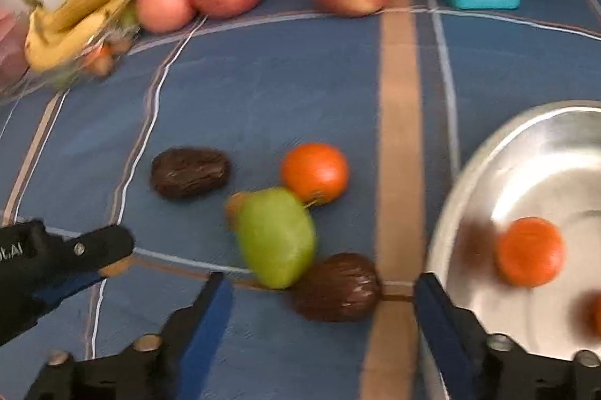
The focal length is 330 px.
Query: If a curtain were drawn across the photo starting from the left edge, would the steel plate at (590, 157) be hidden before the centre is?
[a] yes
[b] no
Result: [b]
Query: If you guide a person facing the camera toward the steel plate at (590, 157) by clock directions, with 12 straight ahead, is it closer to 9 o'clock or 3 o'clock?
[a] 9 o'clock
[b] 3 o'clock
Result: [a]
